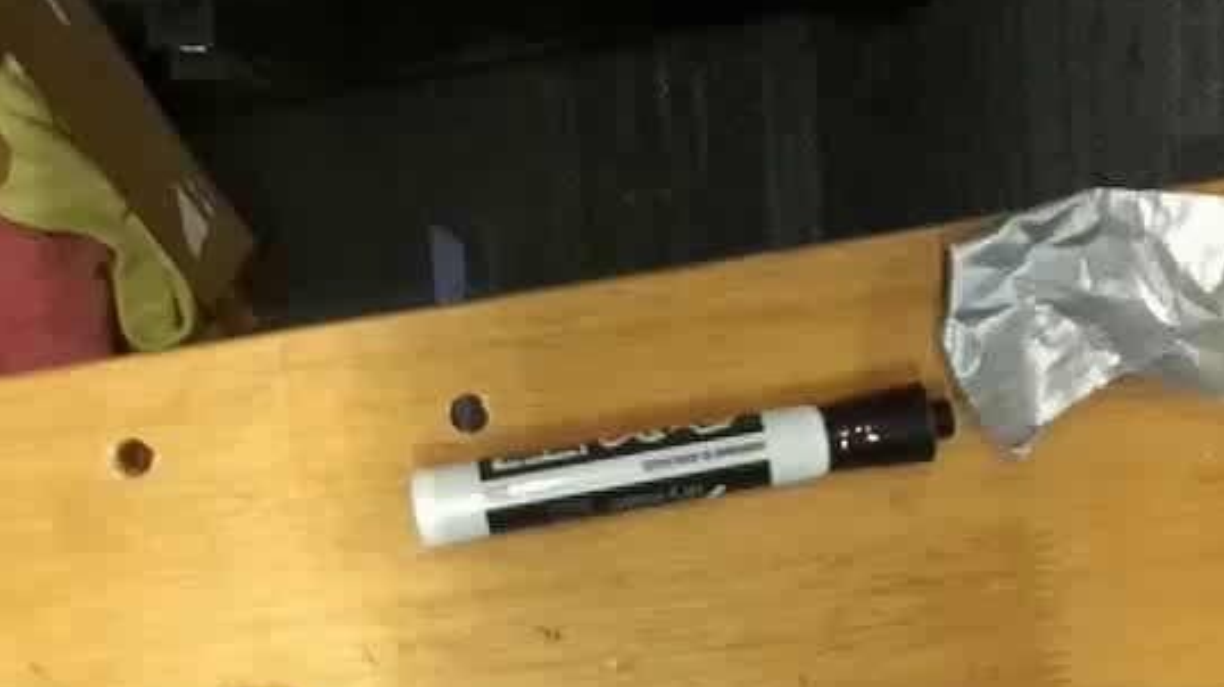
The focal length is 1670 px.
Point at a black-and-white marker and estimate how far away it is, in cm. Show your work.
Position in the image: (663, 469)
Edge pixels: (413, 510), (953, 418)
Span in pixels = √((953 - 413)² + (510 - 418)²) = 548 px
True span ≈ 12.0 cm
Distance from the camera = focal length × true span / span in pixels = 1670 × 12.0 / 548 = 36.6 cm
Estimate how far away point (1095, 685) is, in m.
0.384
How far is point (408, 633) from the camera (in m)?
0.394
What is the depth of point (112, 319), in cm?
122.0
